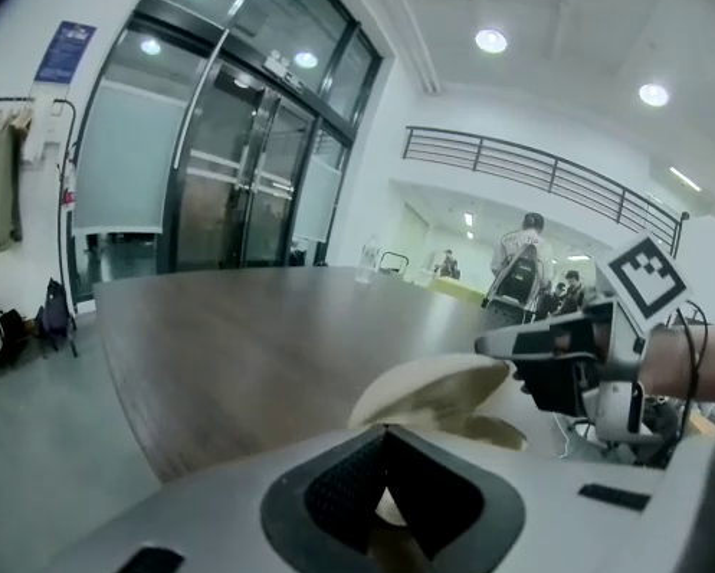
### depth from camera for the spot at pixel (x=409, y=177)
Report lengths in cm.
409.4 cm.

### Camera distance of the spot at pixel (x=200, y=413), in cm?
15.1 cm.

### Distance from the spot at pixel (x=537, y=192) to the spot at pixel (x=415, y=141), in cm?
262.6 cm.

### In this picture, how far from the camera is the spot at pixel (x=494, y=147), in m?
3.376 m.

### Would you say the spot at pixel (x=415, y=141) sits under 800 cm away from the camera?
Yes.

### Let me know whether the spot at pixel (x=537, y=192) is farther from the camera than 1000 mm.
Yes.

